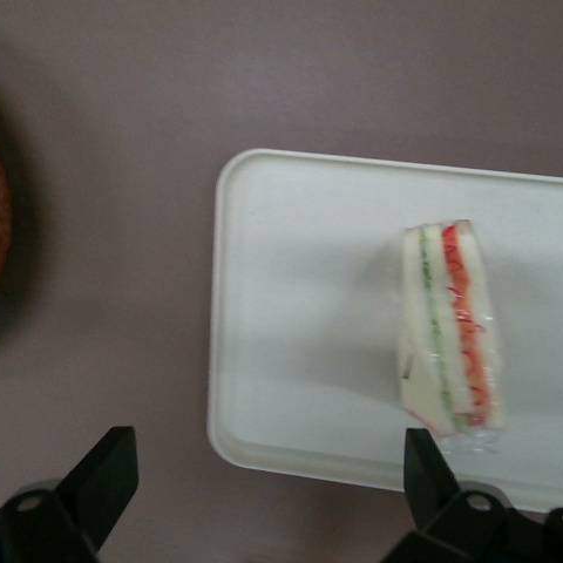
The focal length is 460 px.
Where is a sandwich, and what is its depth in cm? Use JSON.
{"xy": [456, 330], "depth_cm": 26.3}
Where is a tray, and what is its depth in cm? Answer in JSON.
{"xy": [305, 305], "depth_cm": 35.6}
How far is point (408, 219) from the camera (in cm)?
33.0
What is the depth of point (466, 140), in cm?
31.1
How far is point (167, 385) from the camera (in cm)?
39.3
